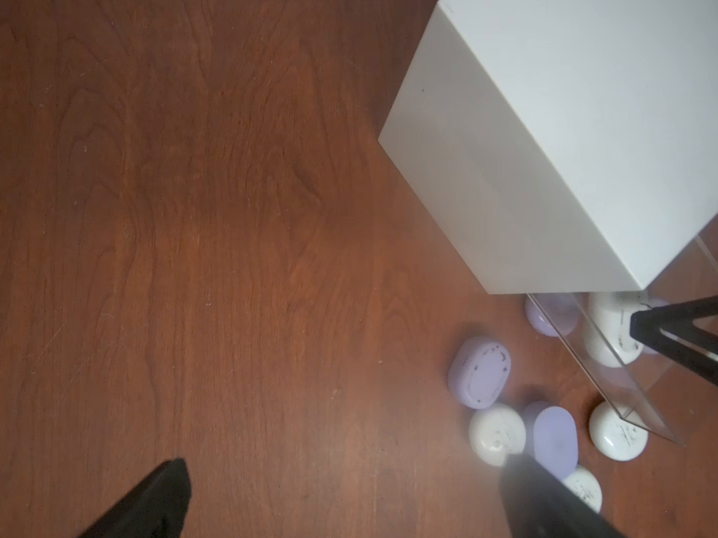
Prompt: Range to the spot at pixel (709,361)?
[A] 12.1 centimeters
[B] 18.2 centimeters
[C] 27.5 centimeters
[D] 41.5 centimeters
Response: [B]

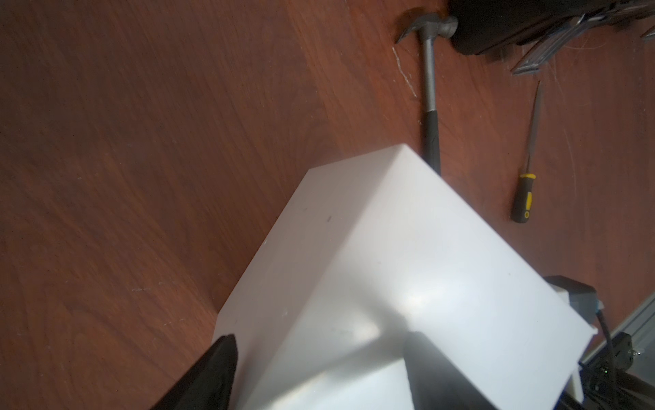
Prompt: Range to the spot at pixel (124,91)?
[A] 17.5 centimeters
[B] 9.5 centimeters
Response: [A]

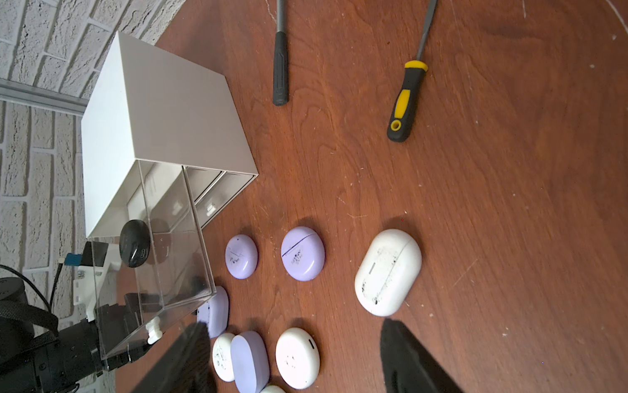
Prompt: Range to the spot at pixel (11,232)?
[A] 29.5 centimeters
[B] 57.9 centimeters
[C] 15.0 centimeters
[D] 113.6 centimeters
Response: [B]

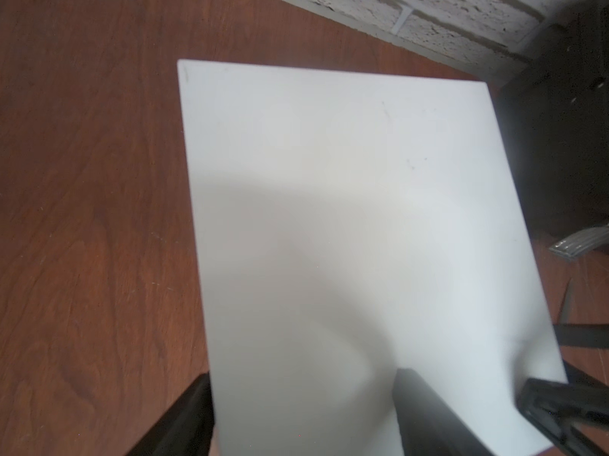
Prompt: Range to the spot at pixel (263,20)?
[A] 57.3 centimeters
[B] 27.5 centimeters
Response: [B]

